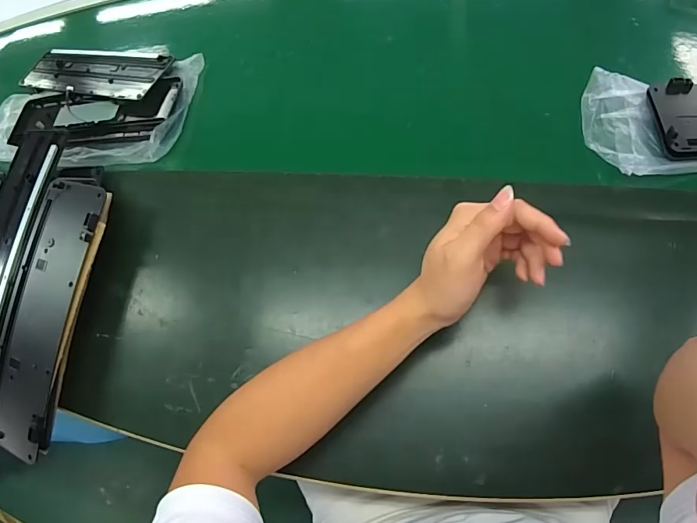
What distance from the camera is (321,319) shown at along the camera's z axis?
49.5 cm

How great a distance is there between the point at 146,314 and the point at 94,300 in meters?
0.10

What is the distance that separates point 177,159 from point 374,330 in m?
0.38

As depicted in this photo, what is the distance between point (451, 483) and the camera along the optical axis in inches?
16.67

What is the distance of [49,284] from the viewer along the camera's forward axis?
50.1 cm

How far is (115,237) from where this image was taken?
583 millimetres

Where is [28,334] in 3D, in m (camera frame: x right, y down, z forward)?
(-0.384, 0.099, 0.483)

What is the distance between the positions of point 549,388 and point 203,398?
1.170ft

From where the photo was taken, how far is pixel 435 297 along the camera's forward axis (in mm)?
366

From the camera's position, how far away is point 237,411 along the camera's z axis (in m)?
0.37

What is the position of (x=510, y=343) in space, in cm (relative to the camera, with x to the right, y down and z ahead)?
(16.0, 8.4, 45.5)

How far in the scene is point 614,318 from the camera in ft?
1.45

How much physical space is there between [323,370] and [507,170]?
1.005 feet

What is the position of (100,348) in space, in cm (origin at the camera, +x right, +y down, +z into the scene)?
(-30.8, 11.6, 53.8)

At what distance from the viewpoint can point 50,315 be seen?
48.8cm

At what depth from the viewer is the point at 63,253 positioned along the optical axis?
1.668 feet

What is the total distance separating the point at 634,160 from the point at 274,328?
45.0cm
